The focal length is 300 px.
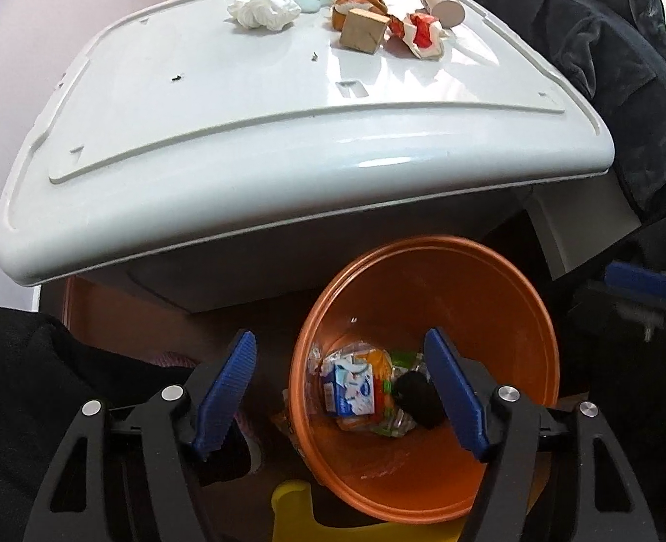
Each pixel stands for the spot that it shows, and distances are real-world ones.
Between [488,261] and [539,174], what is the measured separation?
92 mm

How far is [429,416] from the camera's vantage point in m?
0.367

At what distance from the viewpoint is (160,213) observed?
0.143 meters

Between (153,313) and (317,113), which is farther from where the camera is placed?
(153,313)

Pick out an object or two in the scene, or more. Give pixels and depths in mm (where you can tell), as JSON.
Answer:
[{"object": "white table", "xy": [241, 136], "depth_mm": 171}, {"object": "orange bin", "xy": [430, 472], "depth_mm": 256}, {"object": "blue-white carton", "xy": [350, 390], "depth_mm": 380}, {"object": "paper cup", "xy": [443, 1]}, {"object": "red-white wrapper", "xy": [420, 33], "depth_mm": 205}, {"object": "brown box", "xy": [363, 29], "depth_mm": 199}]

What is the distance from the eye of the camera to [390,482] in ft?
0.783

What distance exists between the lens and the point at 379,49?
0.225m

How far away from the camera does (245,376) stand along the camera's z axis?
104 millimetres

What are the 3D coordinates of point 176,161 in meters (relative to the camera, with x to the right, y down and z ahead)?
(-0.098, -0.067, 0.161)

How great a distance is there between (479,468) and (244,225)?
0.299 m

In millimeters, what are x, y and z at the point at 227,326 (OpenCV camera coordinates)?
(-180, 95, 491)

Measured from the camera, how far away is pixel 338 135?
0.174m

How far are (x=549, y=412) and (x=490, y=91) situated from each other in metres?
0.267

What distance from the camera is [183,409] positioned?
2.72 inches

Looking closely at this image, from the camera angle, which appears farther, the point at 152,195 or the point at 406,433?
the point at 406,433

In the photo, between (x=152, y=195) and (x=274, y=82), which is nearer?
(x=152, y=195)

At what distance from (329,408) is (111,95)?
1.447ft

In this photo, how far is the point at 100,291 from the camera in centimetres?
49.5
